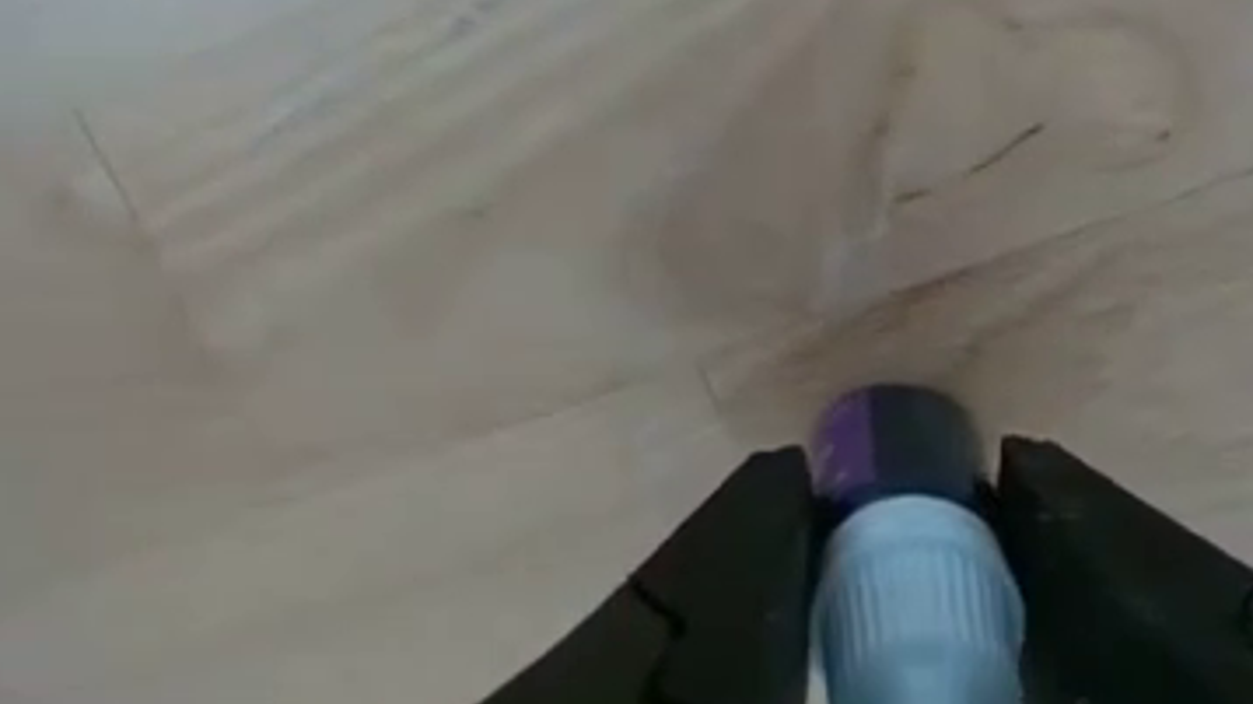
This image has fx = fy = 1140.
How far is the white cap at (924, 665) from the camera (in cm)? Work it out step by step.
Actual size ≈ 1.4 cm
Opposite edges: (820, 665), (1016, 665)
Size in the image = 1016 - 820 = 196 px
Depth = focal length · actual size / size in the image = 1140 · 1.4 / 196 = 8.1 cm
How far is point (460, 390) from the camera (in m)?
0.123
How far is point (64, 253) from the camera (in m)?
0.119
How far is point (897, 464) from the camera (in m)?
0.099
